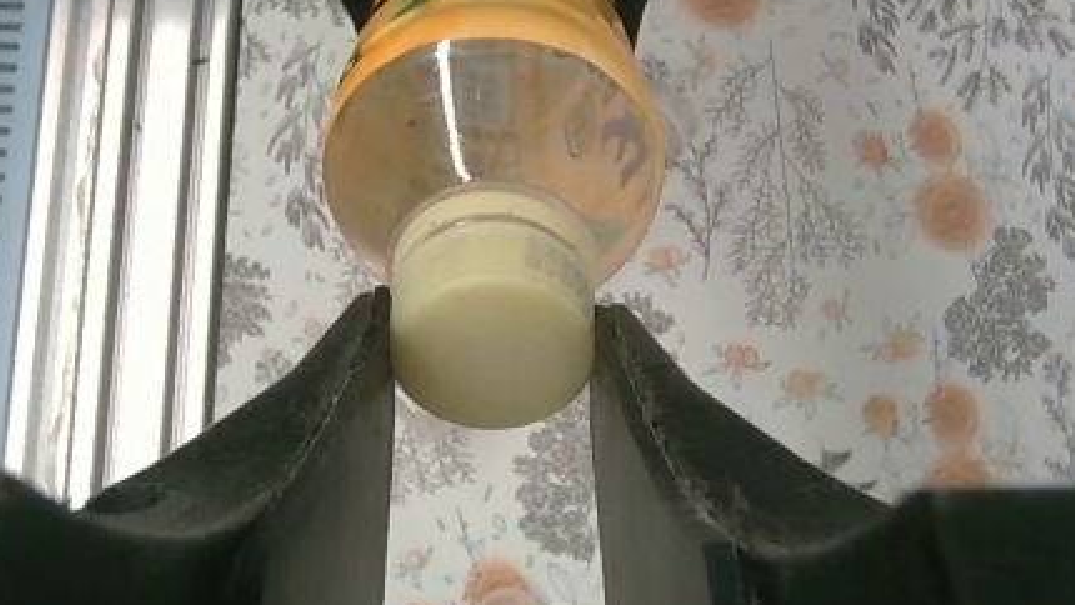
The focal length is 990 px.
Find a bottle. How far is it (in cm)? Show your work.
Location: (496, 136)
Edges: (323, 168), (641, 72)
Apparent size = √((641 - 323)² + (168 - 72)²) = 332 px
Physical size ≈ 5.5 cm
Distance from the camera = focal length × physical size / apparent size = 990 × 5.5 / 332 = 16.4 cm
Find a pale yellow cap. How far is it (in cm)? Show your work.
Location: (491, 273)
Edges: (492, 188), (492, 428)
Apparent size = 428 - 188 = 240 px
Physical size ≈ 3.4 cm
Distance from the camera = focal length × physical size / apparent size = 990 × 3.4 / 240 = 14.0 cm
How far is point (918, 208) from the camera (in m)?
0.53
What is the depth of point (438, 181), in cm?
15.4
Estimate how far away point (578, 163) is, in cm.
15.7
